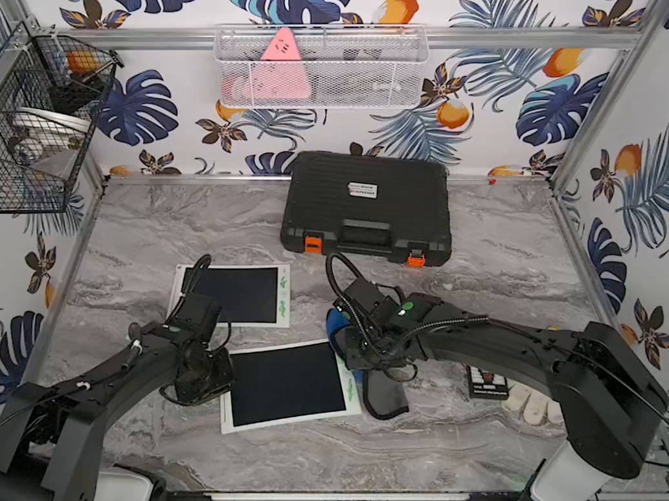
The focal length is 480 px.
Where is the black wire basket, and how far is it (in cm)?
(22, 144), 84.7 cm
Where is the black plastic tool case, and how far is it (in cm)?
(352, 204), 110.9 cm
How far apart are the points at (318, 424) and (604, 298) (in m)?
0.708
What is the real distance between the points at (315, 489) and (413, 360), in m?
0.324
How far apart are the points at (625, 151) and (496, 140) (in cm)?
27.1
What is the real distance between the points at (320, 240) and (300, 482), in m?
0.469
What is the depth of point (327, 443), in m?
0.841
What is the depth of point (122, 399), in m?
0.525
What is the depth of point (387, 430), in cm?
85.7
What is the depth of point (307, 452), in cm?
83.2
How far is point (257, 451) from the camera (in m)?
0.833
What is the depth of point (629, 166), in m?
1.004
